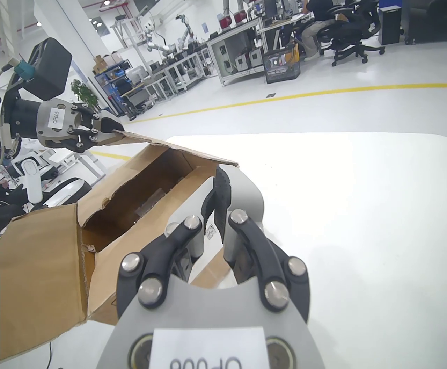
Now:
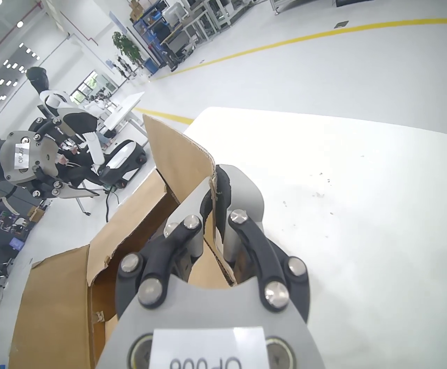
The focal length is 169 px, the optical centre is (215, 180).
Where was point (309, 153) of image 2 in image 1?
[254, 154]
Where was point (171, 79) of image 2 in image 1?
[129, 126]
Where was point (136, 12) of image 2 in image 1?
[100, 66]
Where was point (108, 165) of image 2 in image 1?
[46, 203]
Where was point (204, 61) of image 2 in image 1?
[163, 114]
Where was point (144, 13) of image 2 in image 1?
[107, 68]
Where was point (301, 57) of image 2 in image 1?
[244, 115]
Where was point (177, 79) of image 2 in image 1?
[135, 127]
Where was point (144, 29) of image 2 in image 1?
[106, 82]
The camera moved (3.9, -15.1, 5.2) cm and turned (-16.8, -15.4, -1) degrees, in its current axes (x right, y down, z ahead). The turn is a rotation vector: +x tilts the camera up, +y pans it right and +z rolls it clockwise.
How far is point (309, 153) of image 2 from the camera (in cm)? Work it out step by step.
Match in image 1: (254, 154)
Lens distortion: small
Corrected for the turn = (254, 154) rotated by (16.8, 15.4, 1) degrees = (315, 94)
Parallax in y = 94 - 153 = -59 px
Pixels from centre = 94 - 180 = -86 px
Depth = (focal length * move down - pixels from centre * move ahead) / parallax = (169 * (-15.1) - (-86) * 5.2) / (-59) = (-2551.9 - (-447.2)) / (-59) = -2104.7 / (-59) = 35.7 cm
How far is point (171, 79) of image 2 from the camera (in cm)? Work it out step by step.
Match in image 1: (129, 126)
Lens distortion: small
Corrected for the turn = (129, 126) rotated by (16.8, 15.4, 1) degrees = (174, 71)
Parallax in y = 71 - 79 = -8 px, too small to triangulate
Estimated depth ~ 402.5 cm
